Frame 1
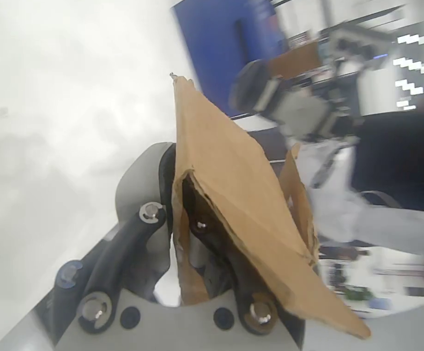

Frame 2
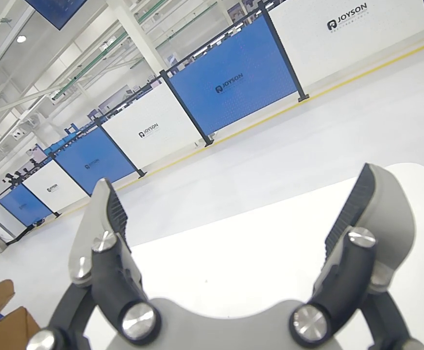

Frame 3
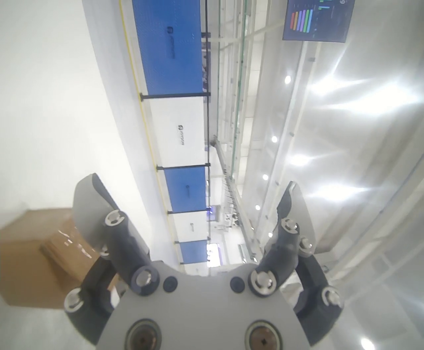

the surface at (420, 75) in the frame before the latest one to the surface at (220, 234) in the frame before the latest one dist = 248 centimetres
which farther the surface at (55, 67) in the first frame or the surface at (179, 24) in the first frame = The surface at (179, 24) in the first frame
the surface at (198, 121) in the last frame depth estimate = 313 centimetres
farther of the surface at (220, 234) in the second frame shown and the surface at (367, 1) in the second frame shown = The surface at (367, 1) in the second frame shown
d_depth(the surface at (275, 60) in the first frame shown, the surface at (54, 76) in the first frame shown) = 51 centimetres
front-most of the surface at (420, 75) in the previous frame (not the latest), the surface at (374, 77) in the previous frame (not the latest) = The surface at (420, 75) in the previous frame (not the latest)
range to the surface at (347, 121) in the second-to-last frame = 197 centimetres
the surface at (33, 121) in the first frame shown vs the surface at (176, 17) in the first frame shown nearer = The surface at (33, 121) in the first frame shown
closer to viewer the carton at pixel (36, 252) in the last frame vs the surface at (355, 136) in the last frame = The carton at pixel (36, 252) in the last frame
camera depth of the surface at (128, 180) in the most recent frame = 54 centimetres
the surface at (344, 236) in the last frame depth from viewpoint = 518 centimetres
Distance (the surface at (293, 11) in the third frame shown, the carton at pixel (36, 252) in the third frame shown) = 361 centimetres
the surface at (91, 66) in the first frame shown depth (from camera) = 32 centimetres
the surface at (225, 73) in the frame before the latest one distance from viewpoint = 298 centimetres
